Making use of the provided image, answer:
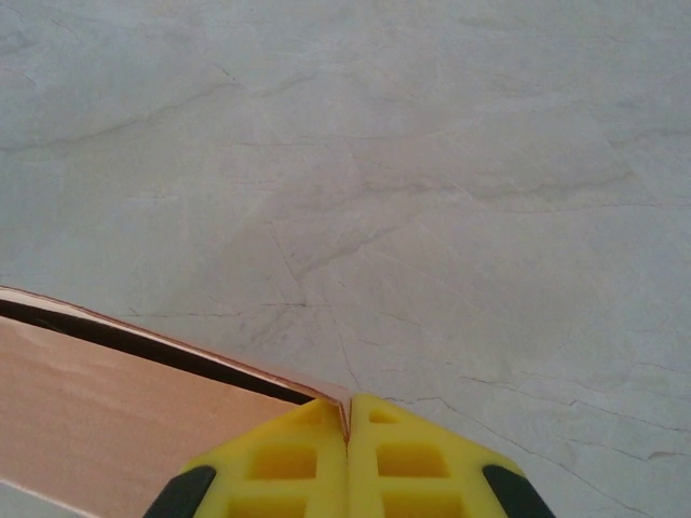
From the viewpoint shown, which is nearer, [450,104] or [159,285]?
[159,285]

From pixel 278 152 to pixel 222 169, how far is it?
0.04 m

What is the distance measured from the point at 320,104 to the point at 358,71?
4.0cm

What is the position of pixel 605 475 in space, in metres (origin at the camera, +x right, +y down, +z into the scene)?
(0.113, 0.092, 0.179)

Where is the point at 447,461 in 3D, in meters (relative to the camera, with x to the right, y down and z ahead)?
(0.016, 0.031, 0.064)

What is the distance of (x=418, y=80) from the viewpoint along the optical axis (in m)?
0.29

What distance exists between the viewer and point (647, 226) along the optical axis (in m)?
0.23

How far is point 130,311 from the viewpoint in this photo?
24.0cm

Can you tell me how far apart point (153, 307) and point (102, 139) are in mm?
146

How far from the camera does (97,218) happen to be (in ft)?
0.90

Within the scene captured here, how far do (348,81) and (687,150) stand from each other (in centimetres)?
21.3

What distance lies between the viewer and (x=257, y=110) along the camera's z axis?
298 millimetres

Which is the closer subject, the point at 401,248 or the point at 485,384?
the point at 485,384

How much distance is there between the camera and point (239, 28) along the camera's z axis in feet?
1.12

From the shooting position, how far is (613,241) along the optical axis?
0.738ft

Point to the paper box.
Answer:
[108, 421]

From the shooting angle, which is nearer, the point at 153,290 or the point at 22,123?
the point at 153,290

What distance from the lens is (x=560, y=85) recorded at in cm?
27.6
